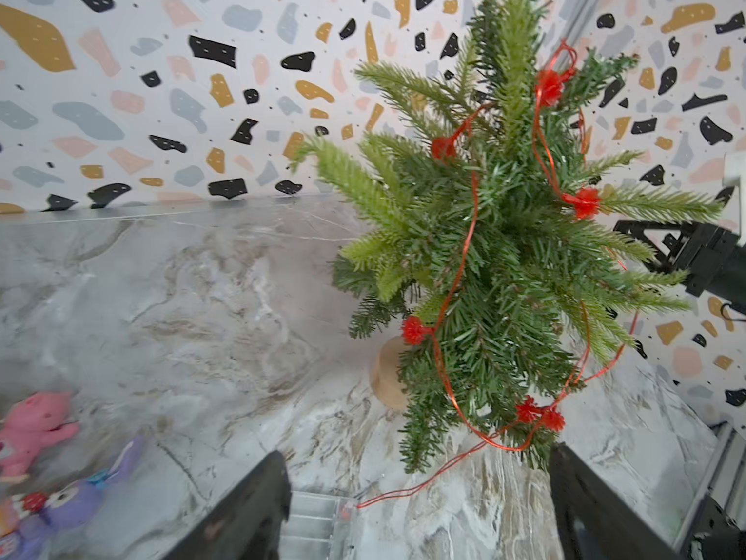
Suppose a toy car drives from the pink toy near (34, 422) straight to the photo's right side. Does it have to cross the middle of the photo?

yes

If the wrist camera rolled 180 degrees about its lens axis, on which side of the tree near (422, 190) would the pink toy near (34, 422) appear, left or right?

right

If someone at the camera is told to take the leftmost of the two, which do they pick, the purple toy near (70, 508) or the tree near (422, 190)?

the purple toy

